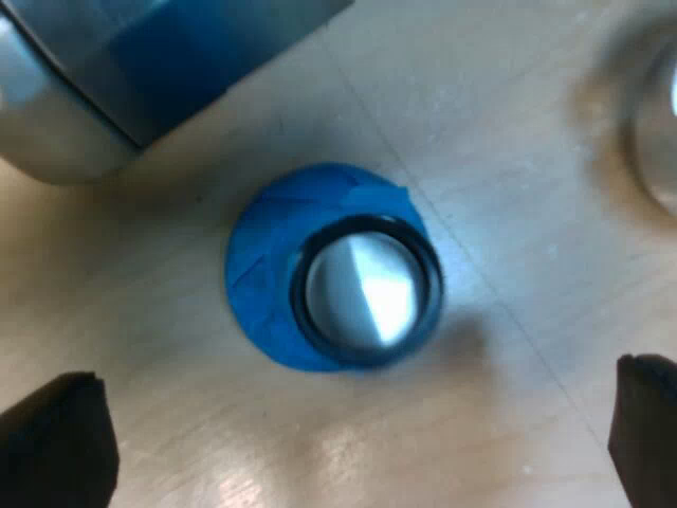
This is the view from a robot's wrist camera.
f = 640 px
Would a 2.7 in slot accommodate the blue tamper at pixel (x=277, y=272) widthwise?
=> yes
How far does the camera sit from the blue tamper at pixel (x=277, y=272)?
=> 0.148 m
